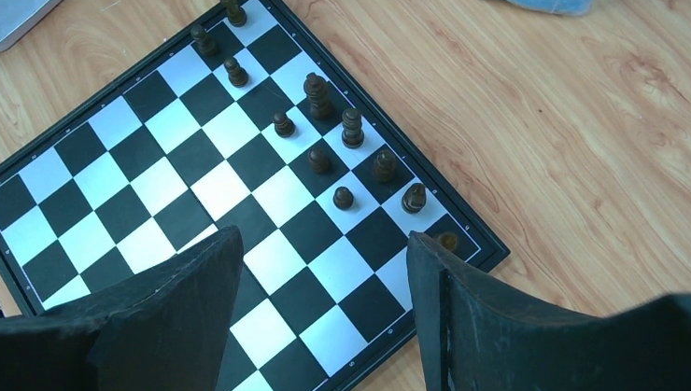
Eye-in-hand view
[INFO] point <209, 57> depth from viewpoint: 13 inches
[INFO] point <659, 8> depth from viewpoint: 14 inches
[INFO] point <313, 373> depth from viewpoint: 11 inches
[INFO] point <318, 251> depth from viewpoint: 12 inches
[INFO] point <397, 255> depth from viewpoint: 12 inches
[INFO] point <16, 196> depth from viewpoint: 13 inches
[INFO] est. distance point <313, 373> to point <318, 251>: 3 inches
